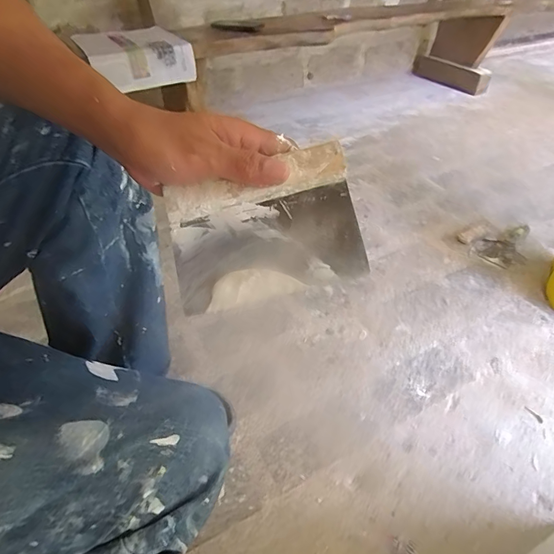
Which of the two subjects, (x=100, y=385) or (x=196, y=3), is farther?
(x=196, y=3)

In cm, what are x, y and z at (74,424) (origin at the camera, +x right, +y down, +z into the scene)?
(-17.4, 12.6, 33.3)

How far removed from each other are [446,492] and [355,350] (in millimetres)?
282

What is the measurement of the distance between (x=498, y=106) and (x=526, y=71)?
0.625 meters

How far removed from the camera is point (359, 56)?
1.826 meters

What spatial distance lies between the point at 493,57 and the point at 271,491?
103.97 inches

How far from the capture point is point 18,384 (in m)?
0.357

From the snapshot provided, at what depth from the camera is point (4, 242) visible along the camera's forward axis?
40.7 cm

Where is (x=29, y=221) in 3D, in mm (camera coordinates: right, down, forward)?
(-257, -57, 403)

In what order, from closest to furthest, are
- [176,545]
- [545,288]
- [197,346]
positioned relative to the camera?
[176,545] → [197,346] → [545,288]

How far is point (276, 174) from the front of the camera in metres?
0.298

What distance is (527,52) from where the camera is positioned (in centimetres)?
219.5

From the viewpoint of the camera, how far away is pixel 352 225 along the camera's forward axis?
0.301 m

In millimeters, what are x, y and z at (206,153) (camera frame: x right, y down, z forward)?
(-52, -92, 287)

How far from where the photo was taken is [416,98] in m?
1.813

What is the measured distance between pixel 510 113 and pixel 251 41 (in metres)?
1.220

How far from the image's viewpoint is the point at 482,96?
1806 mm

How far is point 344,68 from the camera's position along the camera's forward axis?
181.8 centimetres

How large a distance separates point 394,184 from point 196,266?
1.116 metres

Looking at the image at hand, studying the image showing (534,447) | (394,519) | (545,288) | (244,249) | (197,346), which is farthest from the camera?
(545,288)

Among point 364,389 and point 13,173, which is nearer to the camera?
point 13,173

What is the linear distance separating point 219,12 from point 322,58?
22.95 inches

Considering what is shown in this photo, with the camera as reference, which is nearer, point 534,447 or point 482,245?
point 534,447
